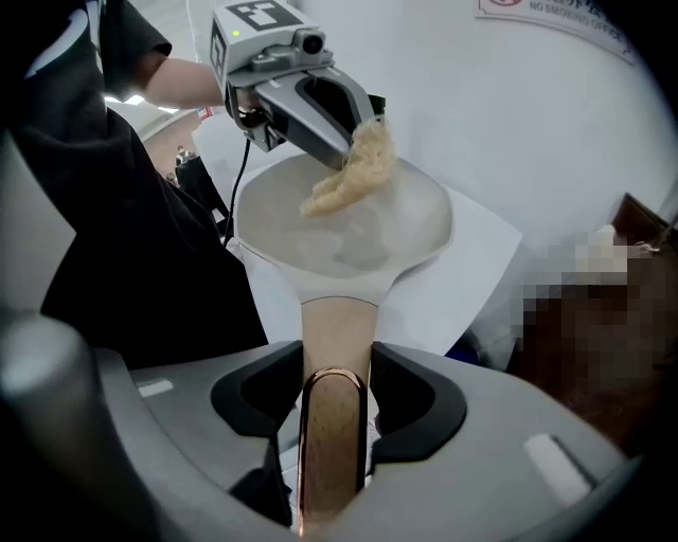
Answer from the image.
The real-world distance between the handle at (x=336, y=328) and the tan scrubber at (x=348, y=177) is approximately 9 cm.
Along the camera's viewing axis, the tan scrubber at (x=348, y=177) is 9 cm out.
Taking depth into account, pixel (x=274, y=363) and pixel (x=427, y=306) are 15 cm apart.
The handle at (x=336, y=328) is at a depth of 10 cm.
Between pixel (x=396, y=341) and pixel (x=283, y=297), the one more in the foreground is pixel (x=396, y=341).
Pixel (x=427, y=306) is at a depth of 15 cm.
From the viewpoint of this photo, pixel (x=254, y=150) is 50 cm away.
